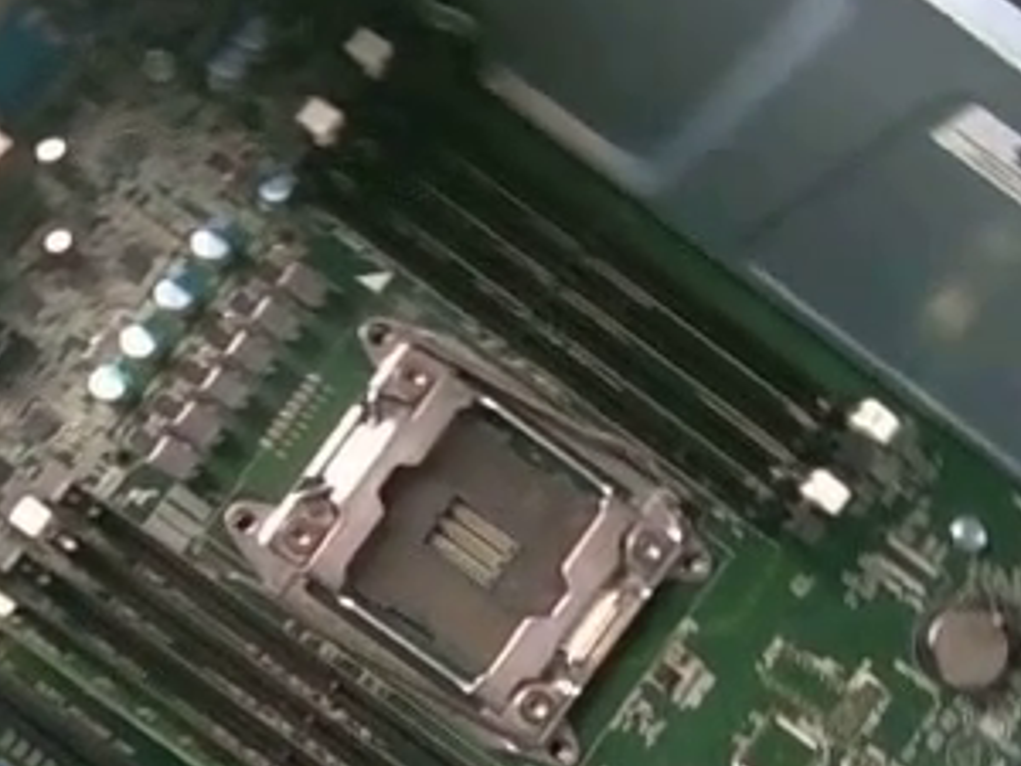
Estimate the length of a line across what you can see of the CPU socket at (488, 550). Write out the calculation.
Real size ≈ 8.5 cm
Endpoints: (326, 442), (621, 638)
Apparent size = √((621 - 326)² + (638 - 442)²) = 354 px
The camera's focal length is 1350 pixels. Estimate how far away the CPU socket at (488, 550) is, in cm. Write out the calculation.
Distance = focal length · real size / apparent size = 1350 · 8.5 / 354 = 32.4 cm
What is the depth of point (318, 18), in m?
0.33
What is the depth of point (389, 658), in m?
0.32
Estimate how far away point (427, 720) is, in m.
0.33
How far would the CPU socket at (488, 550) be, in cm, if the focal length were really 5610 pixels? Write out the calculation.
Distance = focal length · real size / apparent size = 5610 · 8.5 / 354 = 134.7 cm
